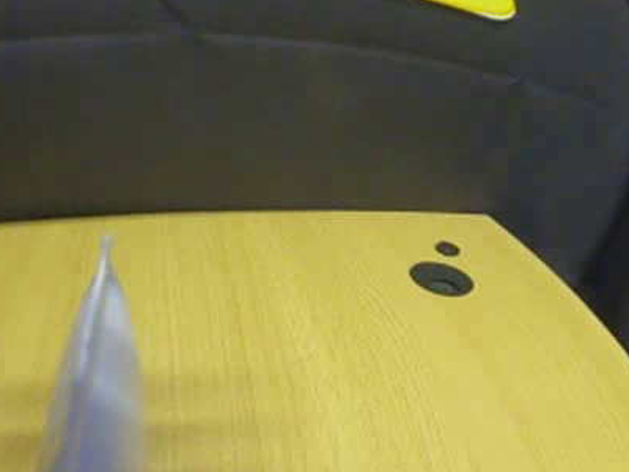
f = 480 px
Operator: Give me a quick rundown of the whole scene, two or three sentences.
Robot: A light wood-look desk surface fills the lower part of the view, with a dark panel behind it and two round black fittings near the right side. A blurry grey pointed shape, possibly part of the gripper, sticks up at the lower left. Part of something bright yellow shows at the top edge.
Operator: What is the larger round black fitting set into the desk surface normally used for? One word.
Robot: Cabling
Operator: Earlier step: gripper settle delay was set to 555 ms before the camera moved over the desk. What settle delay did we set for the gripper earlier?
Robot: The gripper settle delay was set to 555 ms.
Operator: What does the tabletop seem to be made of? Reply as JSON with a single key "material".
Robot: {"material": "wood or wood laminate"}
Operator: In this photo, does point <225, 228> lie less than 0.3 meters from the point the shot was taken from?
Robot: no
